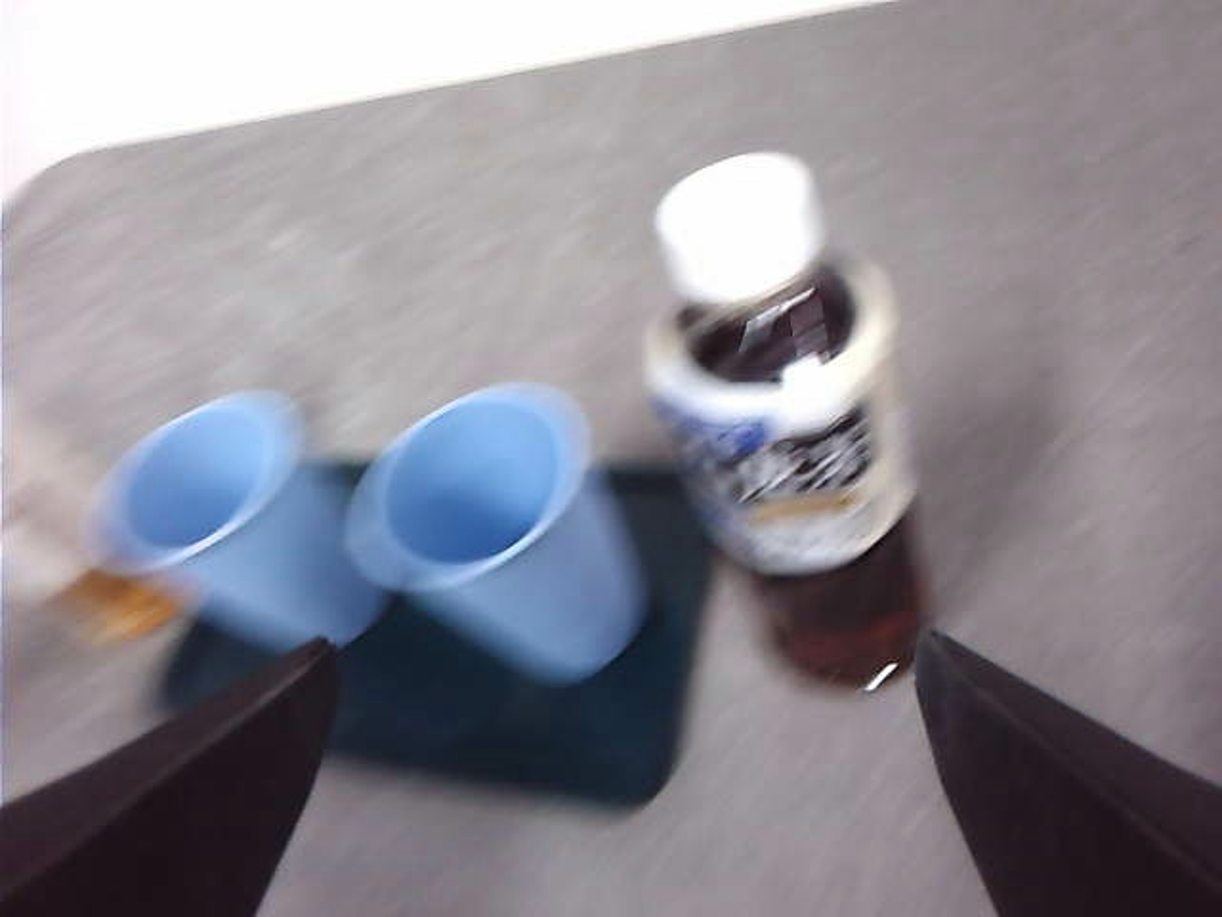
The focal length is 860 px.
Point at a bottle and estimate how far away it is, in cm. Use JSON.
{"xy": [770, 371], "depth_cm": 20.3}
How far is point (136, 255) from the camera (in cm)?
72.1
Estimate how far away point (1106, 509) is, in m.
0.344
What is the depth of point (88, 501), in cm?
41.0
